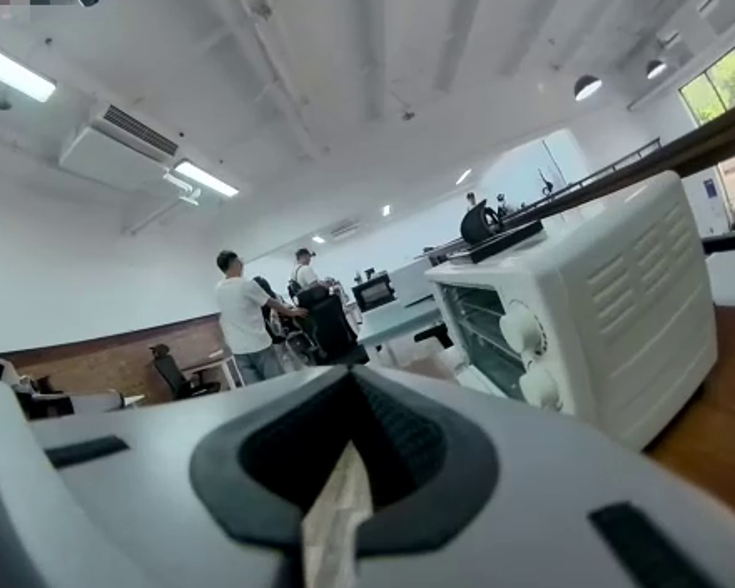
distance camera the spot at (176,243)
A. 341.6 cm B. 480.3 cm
A
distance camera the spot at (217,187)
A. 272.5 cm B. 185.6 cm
A
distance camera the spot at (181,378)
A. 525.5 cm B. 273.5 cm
B
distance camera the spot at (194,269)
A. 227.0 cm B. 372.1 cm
B
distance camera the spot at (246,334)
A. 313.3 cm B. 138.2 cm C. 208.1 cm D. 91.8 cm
C
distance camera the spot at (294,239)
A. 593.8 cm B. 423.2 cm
B
